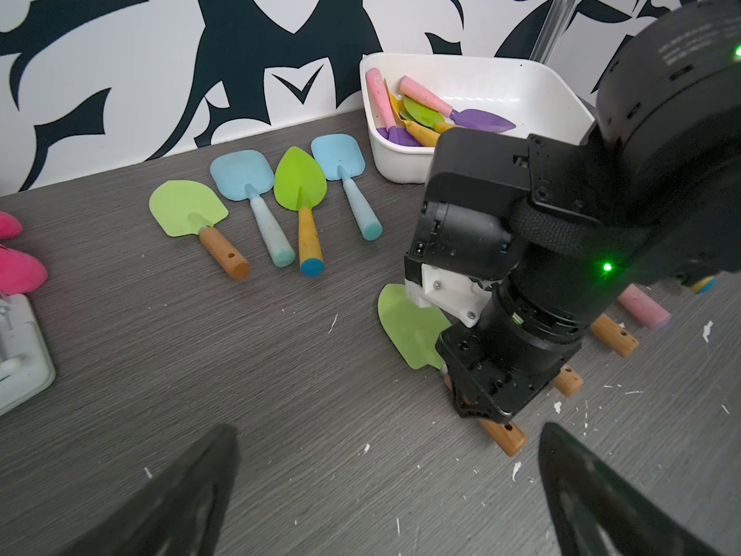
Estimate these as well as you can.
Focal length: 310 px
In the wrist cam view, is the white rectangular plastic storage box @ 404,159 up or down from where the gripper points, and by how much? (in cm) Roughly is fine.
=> Up by 2cm.
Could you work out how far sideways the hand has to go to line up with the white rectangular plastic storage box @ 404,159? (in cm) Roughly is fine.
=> Right by 3cm.
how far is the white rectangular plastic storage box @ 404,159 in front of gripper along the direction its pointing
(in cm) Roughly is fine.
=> Approximately 36cm.
